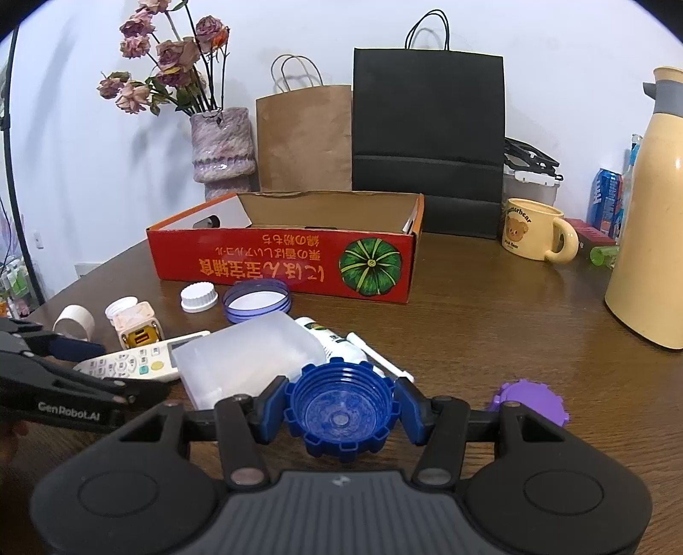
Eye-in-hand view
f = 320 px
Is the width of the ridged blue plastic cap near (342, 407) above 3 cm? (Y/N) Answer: Y
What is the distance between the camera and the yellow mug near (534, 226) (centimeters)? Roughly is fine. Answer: Roughly 39 cm from the viewpoint.
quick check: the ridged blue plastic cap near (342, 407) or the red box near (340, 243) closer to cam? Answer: It's the ridged blue plastic cap.
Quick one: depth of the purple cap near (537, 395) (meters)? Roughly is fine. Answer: I'd say 0.17 m.
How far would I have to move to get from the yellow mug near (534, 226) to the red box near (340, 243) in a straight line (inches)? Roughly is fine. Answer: 12 in
